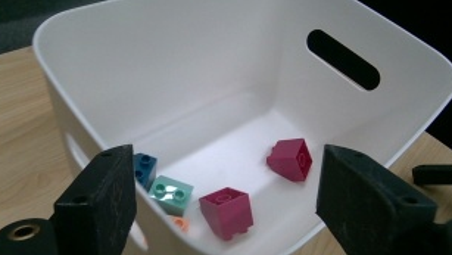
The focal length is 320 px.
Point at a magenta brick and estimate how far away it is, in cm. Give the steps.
Position in the image: (224, 205)
Edge pixels: (219, 191), (238, 232)
Apparent span = sqrt((238 - 219)^2 + (232 - 191)^2) = 45 px
Physical span: about 3.7 cm
Depth = focal length * physical span / apparent span = 320 * 3.7 / 45 = 26.3 cm
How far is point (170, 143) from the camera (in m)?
0.322
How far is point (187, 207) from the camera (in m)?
0.284
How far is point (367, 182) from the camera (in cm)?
7.6
